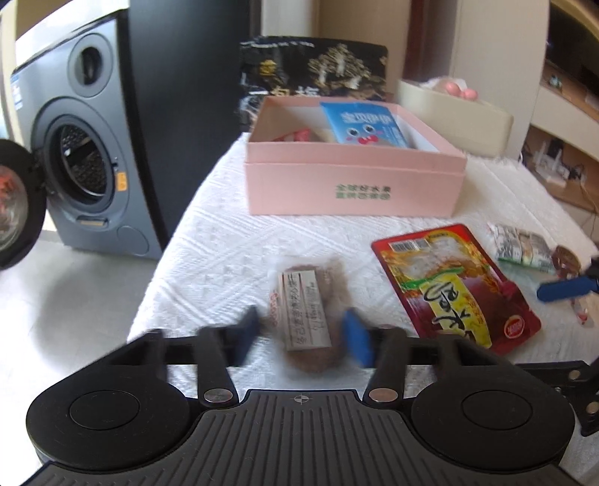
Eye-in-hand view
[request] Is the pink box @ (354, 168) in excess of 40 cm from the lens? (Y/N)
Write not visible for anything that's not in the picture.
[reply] N
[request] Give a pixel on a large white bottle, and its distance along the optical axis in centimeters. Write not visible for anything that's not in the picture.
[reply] not visible
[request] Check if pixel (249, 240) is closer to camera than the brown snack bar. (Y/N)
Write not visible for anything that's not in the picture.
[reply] N
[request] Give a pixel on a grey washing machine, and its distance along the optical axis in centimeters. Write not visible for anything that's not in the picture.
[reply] (80, 149), 73 cm
